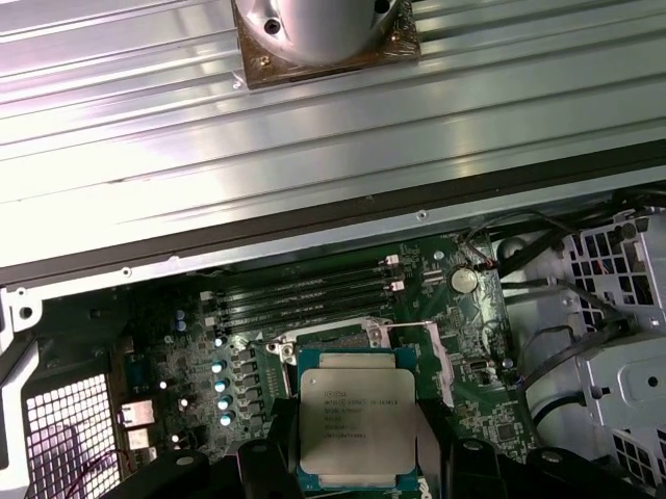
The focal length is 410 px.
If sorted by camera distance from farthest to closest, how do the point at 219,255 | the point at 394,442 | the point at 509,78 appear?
the point at 509,78
the point at 219,255
the point at 394,442

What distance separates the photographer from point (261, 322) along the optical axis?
1.082ft

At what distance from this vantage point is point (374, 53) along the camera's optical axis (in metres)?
0.358

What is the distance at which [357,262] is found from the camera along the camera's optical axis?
332 mm

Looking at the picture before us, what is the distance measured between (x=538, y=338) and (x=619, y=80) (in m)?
0.234

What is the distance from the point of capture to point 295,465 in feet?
0.452

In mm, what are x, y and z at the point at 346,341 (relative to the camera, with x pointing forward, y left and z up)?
(325, -10, -69)

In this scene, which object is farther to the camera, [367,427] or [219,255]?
[219,255]

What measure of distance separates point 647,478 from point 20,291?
0.409 meters

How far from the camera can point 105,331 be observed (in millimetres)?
268

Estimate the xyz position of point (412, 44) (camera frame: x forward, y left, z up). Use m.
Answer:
(0.354, -0.069, 0.183)

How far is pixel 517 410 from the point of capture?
32.1 centimetres

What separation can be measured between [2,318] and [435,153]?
31.5cm

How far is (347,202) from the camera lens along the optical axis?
188mm

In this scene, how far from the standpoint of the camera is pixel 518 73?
35.8 cm

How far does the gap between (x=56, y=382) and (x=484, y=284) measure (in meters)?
0.306

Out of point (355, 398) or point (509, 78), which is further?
point (509, 78)

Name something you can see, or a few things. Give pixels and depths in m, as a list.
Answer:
- cpu (356, 415): 0.151 m
